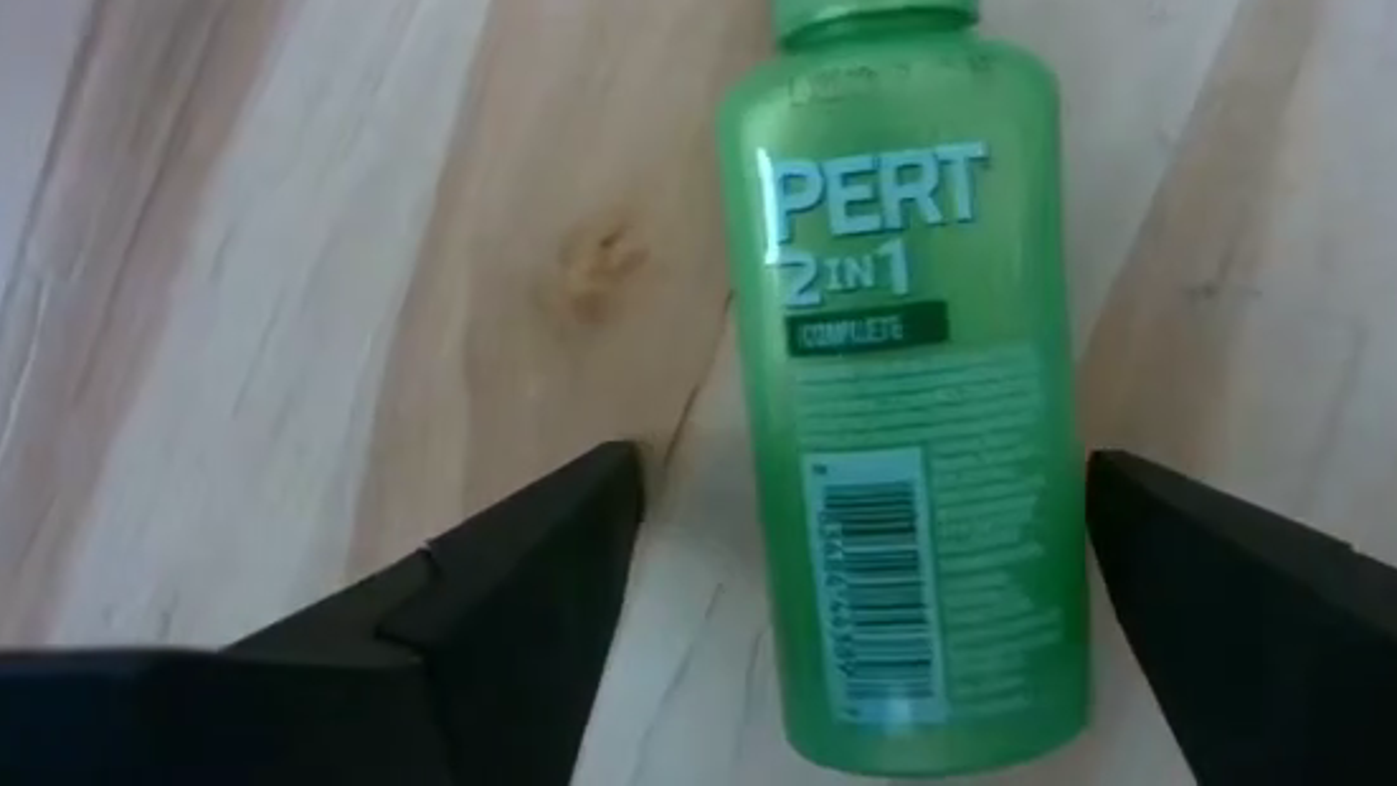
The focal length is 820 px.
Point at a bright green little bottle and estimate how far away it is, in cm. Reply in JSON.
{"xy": [891, 153], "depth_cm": 7.5}
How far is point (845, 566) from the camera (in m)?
0.082
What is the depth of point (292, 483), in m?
0.102
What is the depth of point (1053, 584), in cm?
8.4
